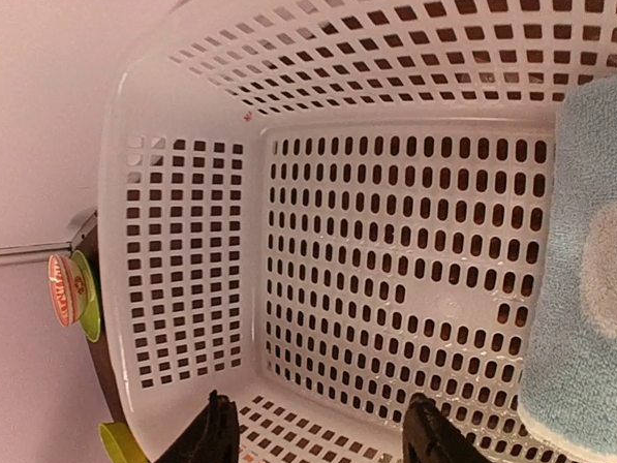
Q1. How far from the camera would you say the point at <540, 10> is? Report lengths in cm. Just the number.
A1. 7.7

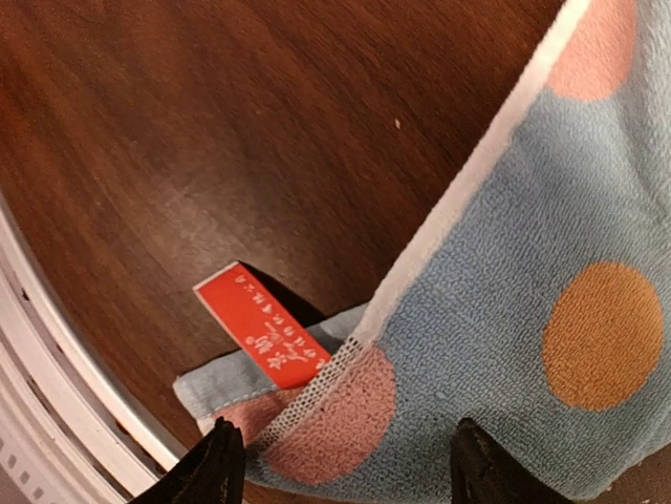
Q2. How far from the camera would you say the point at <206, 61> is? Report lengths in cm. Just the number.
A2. 9.7

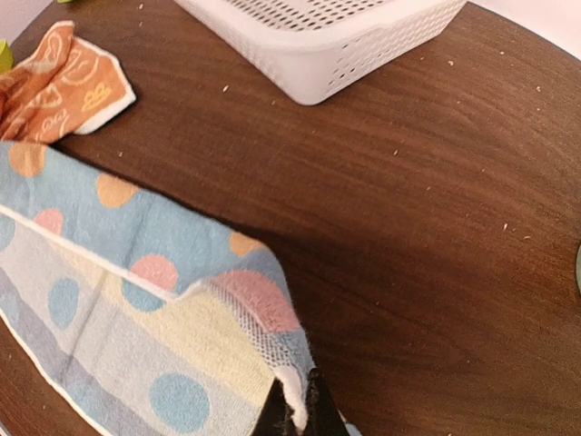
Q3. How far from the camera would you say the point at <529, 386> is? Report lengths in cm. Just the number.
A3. 16.1

